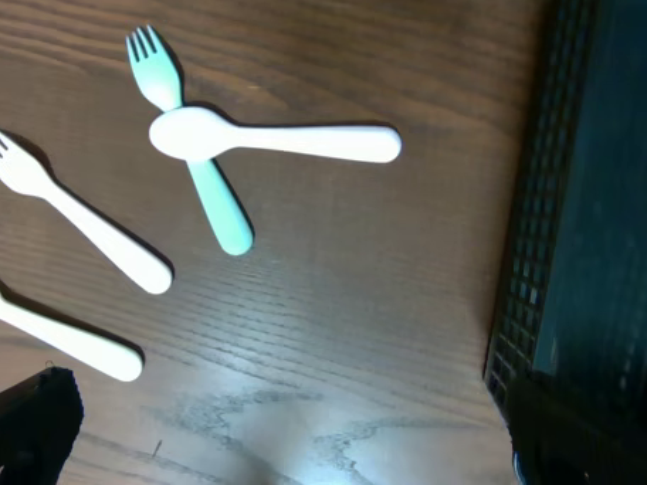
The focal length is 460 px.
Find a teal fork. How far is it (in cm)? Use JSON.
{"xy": [156, 74], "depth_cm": 29.1}
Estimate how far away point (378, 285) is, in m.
0.301
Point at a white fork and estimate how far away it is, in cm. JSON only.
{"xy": [17, 168], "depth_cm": 30.5}
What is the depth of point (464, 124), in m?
0.290
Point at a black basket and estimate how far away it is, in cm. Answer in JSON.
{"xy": [616, 302], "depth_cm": 28.6}
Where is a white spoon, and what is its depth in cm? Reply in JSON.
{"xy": [193, 135], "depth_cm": 29.3}
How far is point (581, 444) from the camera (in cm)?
7.2
